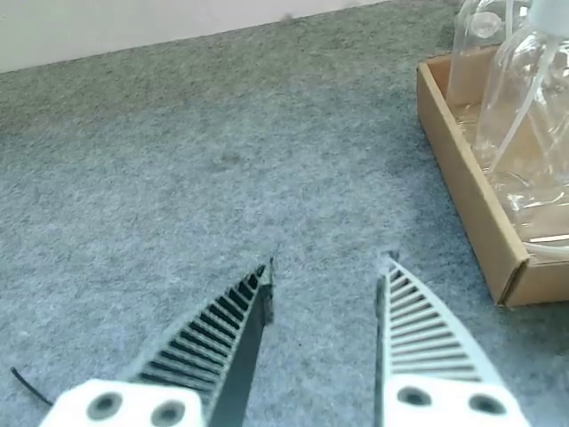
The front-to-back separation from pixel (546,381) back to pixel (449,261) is 4 cm.
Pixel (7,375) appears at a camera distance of 22 cm.
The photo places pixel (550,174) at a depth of 23 cm.
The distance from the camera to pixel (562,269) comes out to 16 cm.
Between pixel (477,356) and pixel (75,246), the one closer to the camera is pixel (477,356).
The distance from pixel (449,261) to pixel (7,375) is 25 cm.
